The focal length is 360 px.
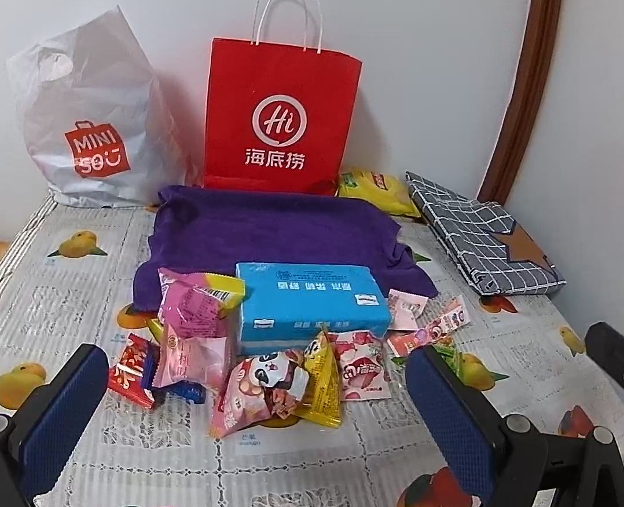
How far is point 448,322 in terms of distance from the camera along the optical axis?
41.3cm

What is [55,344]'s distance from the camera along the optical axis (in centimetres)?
28.9

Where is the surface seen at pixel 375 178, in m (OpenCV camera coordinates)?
(0.129, -0.147, 0.694)

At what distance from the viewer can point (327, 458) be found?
269 mm

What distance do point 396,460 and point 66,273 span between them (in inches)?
17.01

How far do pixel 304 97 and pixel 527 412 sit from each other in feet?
1.755

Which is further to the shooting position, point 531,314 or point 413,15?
point 413,15

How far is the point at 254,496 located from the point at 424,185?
2.271 ft

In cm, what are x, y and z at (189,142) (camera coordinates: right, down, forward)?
(-22.6, -20.9, 61.6)

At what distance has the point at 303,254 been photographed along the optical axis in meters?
0.510

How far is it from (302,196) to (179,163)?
0.697 feet

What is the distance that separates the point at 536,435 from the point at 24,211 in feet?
2.891

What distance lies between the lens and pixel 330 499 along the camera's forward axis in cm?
24.1

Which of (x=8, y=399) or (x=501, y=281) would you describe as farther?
(x=501, y=281)

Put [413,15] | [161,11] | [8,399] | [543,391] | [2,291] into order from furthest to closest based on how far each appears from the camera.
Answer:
[413,15] > [161,11] > [543,391] > [2,291] > [8,399]

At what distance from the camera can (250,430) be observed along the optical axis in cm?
27.4

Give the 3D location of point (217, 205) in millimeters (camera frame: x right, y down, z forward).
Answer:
(-150, -77, 552)

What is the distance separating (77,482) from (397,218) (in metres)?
0.639

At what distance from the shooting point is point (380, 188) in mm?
676

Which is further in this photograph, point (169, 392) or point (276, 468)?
point (169, 392)

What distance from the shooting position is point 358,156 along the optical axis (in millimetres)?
724

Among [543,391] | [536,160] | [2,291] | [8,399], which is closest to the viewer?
[8,399]

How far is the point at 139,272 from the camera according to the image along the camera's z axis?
37.2cm
